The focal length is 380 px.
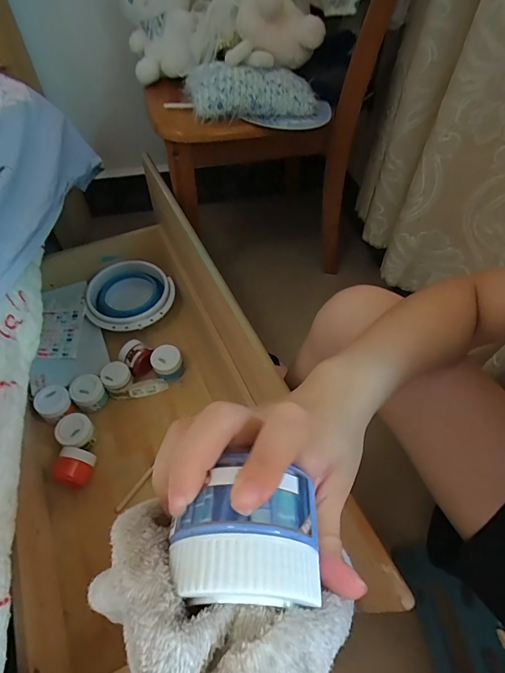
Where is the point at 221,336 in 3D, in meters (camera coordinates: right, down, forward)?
(-0.057, 0.000, 0.689)

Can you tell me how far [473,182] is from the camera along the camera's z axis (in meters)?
0.63

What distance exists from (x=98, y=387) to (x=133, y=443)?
13.0cm

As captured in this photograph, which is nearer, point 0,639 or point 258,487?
point 258,487

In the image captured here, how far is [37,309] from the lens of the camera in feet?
1.78

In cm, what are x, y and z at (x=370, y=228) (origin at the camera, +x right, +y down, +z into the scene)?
(27.4, -25.2, 87.6)

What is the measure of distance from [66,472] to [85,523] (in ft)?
0.31

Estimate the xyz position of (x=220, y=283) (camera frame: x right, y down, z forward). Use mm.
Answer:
(-52, -86, 601)

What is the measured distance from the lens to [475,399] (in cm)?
37.9

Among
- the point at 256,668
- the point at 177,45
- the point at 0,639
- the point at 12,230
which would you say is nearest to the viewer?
the point at 256,668

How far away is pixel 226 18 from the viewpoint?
0.64m

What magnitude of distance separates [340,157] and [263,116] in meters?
0.18

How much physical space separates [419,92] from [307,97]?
0.648 ft

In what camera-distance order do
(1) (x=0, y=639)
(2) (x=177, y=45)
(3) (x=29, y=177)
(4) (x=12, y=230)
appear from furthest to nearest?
(2) (x=177, y=45), (3) (x=29, y=177), (4) (x=12, y=230), (1) (x=0, y=639)

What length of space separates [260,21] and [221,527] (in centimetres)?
74.5

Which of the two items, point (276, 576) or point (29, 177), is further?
point (29, 177)

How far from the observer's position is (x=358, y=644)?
61.7cm

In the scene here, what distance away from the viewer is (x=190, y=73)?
662mm

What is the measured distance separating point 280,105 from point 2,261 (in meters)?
0.50

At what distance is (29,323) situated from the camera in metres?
0.52

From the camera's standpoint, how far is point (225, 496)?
14.9 cm

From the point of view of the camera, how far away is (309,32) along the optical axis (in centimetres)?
58.5

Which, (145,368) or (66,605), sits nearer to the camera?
(66,605)
